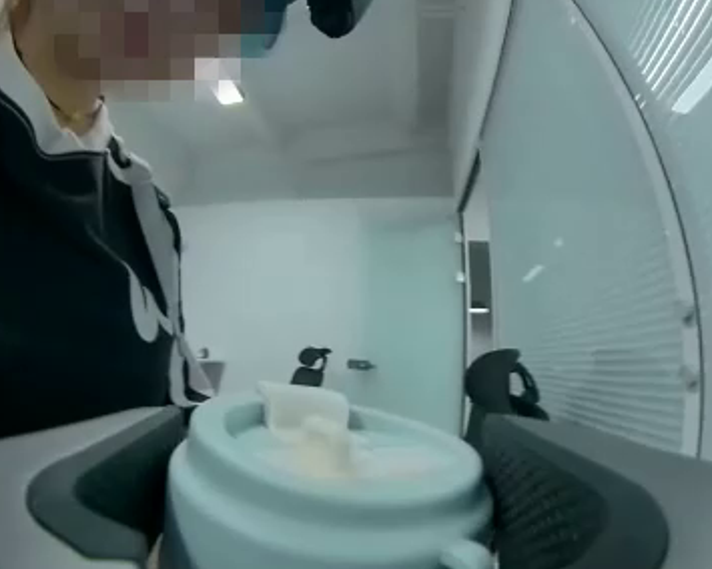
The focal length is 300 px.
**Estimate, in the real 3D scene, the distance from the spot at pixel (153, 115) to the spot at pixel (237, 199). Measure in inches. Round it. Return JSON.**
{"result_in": 55}

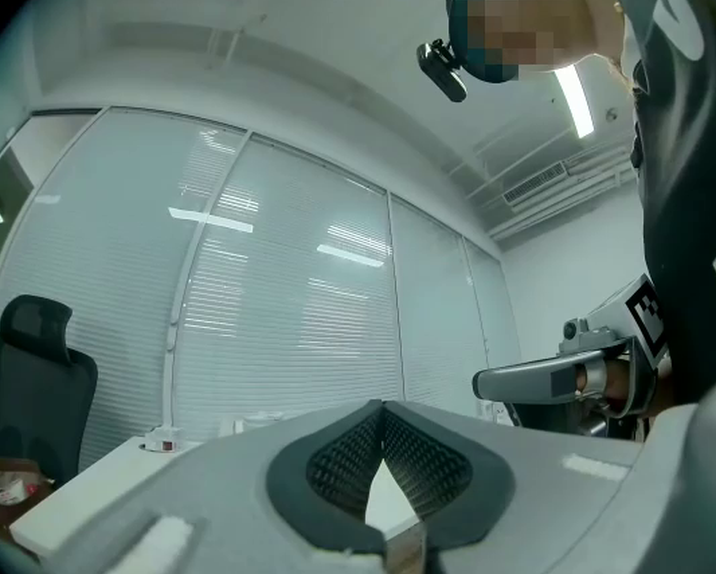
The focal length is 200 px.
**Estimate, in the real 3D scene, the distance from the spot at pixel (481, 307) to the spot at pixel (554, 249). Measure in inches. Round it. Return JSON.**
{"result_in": 64}

